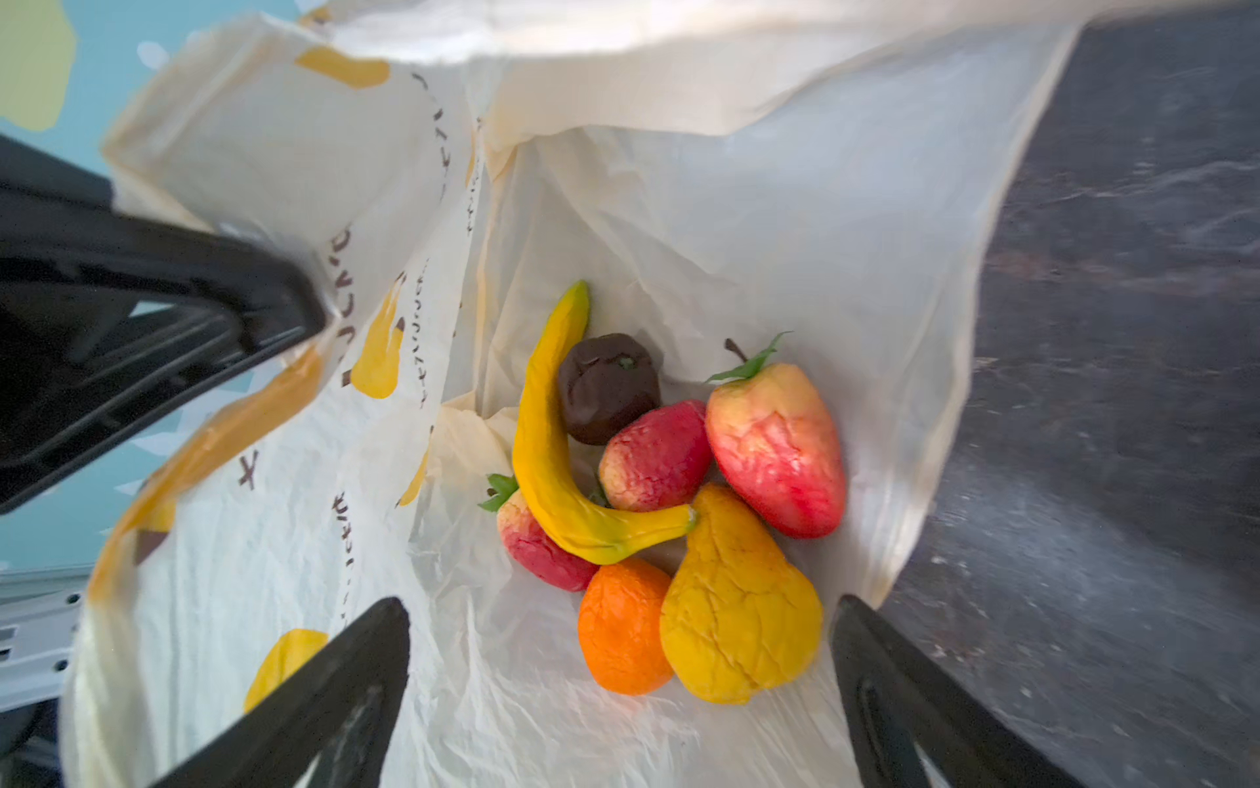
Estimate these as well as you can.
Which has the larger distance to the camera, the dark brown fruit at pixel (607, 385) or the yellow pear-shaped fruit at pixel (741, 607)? The dark brown fruit
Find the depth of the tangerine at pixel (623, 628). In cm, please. 22.0 centimeters
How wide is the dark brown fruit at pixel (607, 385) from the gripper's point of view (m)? 0.061 meters
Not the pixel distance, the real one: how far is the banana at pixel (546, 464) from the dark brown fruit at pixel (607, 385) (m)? 0.053 meters
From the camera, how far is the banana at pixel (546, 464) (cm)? 24.5 centimeters
